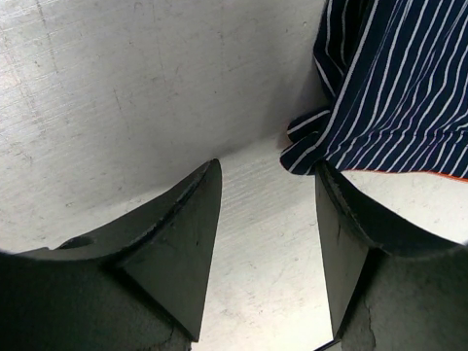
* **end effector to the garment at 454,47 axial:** 4 cm.
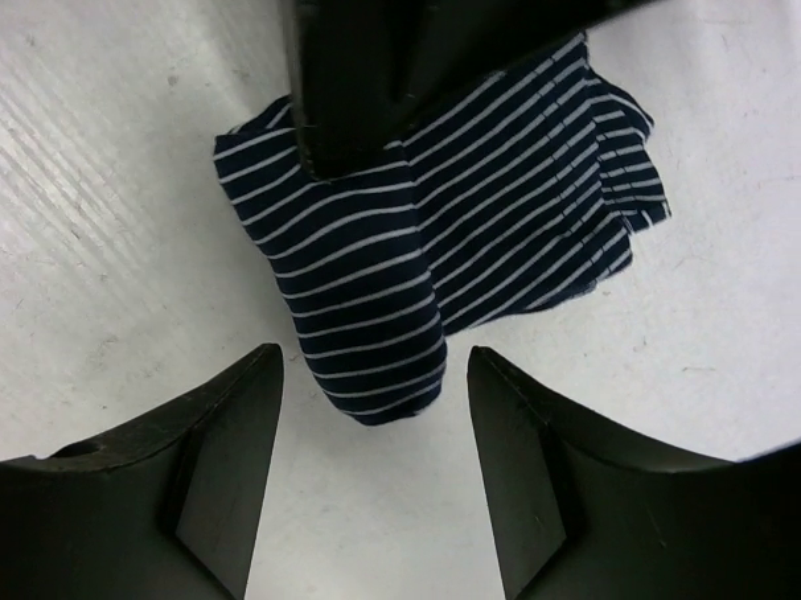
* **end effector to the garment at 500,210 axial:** 4 cm.
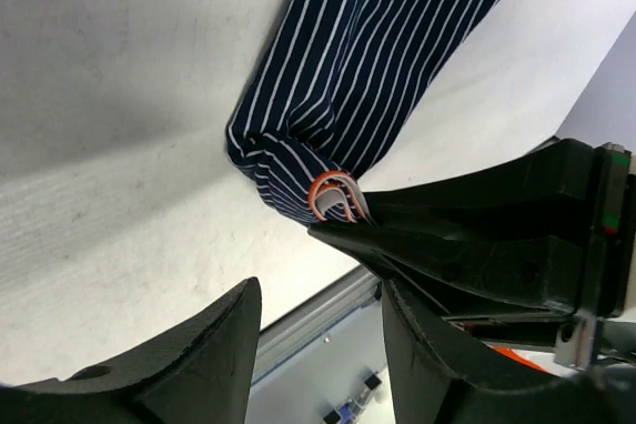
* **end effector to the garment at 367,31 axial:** 11 cm.
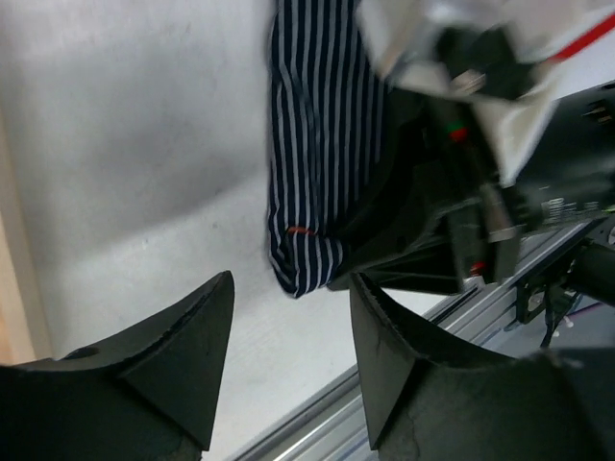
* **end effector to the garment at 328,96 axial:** 12 cm.
